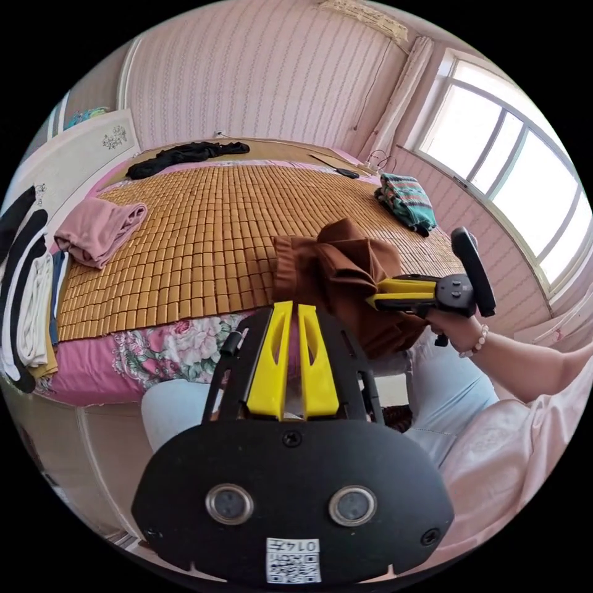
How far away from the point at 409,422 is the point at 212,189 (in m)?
0.89

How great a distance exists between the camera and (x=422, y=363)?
1.053 feet

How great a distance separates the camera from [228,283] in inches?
13.02

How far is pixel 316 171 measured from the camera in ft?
2.78

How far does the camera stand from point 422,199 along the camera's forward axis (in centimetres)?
67.2

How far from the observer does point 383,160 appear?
5.023ft

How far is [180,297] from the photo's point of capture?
0.29 metres

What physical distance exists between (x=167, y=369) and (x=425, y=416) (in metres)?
0.46

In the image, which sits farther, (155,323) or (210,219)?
(210,219)

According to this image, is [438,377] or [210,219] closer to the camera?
[438,377]

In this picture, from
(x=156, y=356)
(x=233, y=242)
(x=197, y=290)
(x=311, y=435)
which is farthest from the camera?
(x=233, y=242)

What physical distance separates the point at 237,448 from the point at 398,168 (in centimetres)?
245.7

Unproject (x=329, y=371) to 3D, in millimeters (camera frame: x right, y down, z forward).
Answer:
(14, 32, 75)

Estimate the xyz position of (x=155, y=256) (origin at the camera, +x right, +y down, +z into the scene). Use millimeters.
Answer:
(-336, -107, 318)

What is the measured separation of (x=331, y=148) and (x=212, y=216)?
1952mm

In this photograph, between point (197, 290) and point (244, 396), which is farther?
point (197, 290)

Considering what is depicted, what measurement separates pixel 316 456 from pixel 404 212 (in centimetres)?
92.8

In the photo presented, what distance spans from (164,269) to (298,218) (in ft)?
1.32

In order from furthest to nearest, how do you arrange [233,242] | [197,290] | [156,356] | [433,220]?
[433,220] → [233,242] → [197,290] → [156,356]

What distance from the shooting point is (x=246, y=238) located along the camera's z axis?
0.41 metres

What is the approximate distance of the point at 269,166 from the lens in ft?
2.46

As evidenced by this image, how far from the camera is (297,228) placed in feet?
1.56

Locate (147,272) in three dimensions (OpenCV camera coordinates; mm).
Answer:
(-333, -67, 296)
